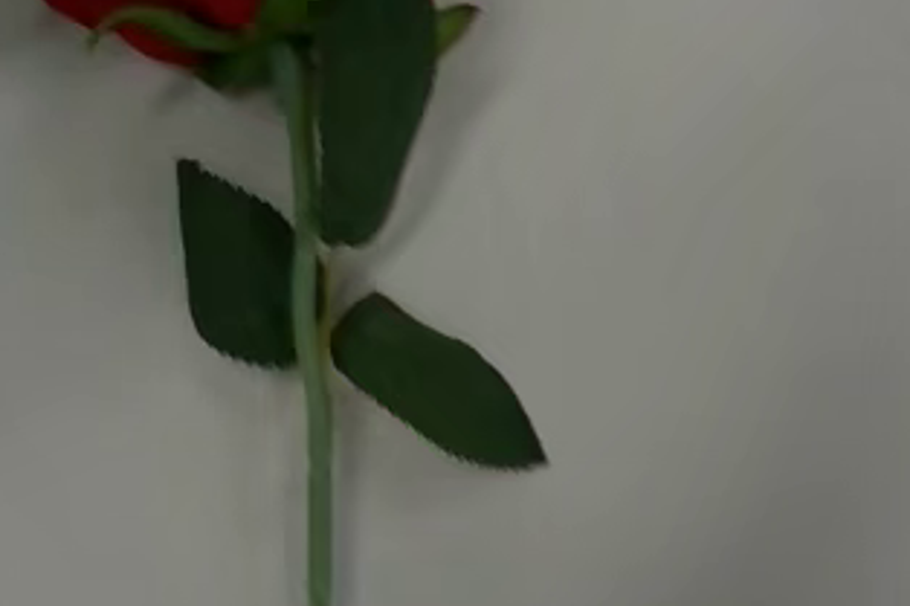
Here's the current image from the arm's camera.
### A box must be placed so both the broad serrated leaf at x=236, y=256 and the broad green leaf at x=378, y=50 are to its right in the image. Which one should it sit just beside, the broad serrated leaf at x=236, y=256 or the broad green leaf at x=378, y=50?
the broad serrated leaf

### Which edge of the image, right or left, should be trimmed inward to remove the broad green leaf at x=378, y=50 while keeping the broad serrated leaf at x=236, y=256?
right

### Plotting raw top-origin pixel (x, y) centers on a standard y-up chart, which point sits nearer the chart's top, the broad green leaf at x=378, y=50 or the broad serrated leaf at x=236, y=256?
the broad serrated leaf

### Using screen coordinates where y increases downward, is the dy needed to move a cursor from the broad green leaf at x=378, y=50 to the broad serrated leaf at x=236, y=256 negative or positive?
positive

